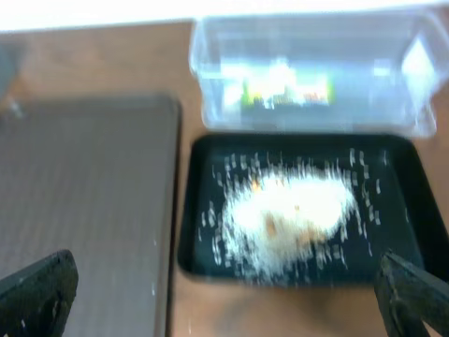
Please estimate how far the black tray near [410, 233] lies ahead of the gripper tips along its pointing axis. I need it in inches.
Approximately 8.3 in.
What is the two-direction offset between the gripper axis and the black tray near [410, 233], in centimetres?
Right: 21.3 cm / down: 14.0 cm.
